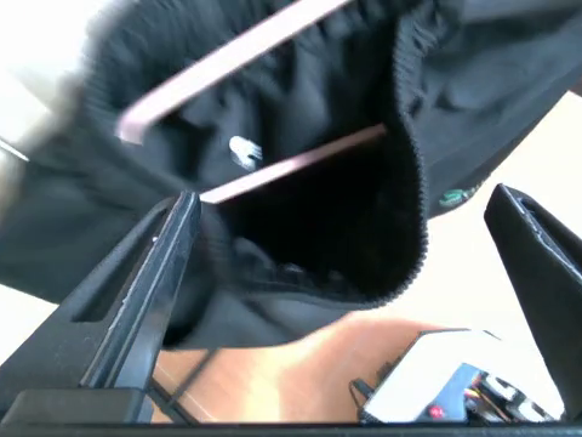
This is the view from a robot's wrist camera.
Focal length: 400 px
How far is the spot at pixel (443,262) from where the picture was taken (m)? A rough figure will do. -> 1.3
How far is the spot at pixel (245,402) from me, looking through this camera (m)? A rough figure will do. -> 1.2
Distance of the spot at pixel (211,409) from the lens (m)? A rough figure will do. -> 1.2
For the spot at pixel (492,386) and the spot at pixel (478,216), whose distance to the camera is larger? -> spot at pixel (478,216)
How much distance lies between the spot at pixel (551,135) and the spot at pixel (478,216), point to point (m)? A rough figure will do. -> 0.4
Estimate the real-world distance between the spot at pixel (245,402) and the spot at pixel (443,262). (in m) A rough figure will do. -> 0.8
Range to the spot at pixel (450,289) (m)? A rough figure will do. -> 1.2
